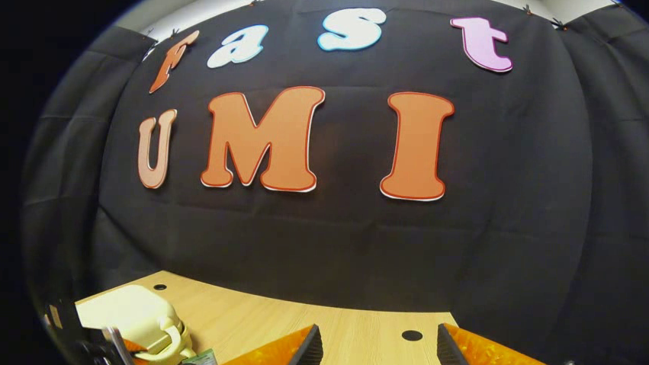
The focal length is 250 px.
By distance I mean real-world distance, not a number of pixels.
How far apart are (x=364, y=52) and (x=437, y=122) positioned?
308 mm

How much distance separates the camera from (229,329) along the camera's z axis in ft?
1.59

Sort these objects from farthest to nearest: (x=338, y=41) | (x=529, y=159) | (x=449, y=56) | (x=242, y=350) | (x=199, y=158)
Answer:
(x=199, y=158)
(x=338, y=41)
(x=449, y=56)
(x=529, y=159)
(x=242, y=350)

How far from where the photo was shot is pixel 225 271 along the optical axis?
0.70 m

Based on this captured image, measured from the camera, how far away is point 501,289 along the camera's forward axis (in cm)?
50.3

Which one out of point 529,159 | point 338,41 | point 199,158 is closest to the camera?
point 529,159

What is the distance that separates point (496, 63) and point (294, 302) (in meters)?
1.03

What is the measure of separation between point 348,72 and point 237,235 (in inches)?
23.60

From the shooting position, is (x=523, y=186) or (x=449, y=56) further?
(x=449, y=56)

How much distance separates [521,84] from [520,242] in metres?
0.54

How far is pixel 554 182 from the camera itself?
459 millimetres

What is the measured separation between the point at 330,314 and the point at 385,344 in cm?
20.0

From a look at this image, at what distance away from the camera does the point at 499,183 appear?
52.1cm

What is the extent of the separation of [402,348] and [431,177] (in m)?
0.48

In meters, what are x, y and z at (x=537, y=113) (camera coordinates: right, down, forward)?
(0.578, -0.266, 0.480)

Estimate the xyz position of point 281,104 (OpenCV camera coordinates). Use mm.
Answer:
(-123, -240, 632)

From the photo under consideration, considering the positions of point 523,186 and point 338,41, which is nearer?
point 523,186

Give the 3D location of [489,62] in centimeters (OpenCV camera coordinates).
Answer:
(44.4, -43.6, 52.5)

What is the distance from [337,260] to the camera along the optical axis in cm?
61.8

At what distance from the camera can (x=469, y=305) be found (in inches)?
20.96

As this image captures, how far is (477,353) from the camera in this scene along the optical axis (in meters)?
0.07

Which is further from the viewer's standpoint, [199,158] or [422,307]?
[199,158]

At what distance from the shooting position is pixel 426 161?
55.9cm
